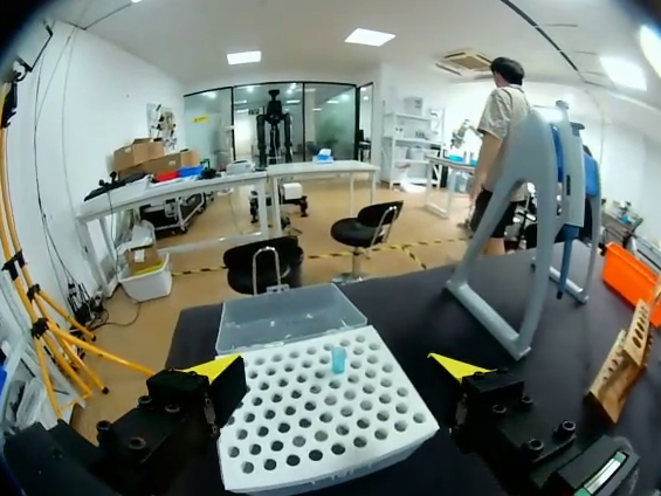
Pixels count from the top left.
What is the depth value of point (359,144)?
approx. 18.3 ft
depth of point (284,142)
approx. 9.2 ft
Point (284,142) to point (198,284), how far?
approx. 6.5 ft
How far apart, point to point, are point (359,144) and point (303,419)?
approx. 20.0 ft
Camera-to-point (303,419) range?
approx. 0.4 ft
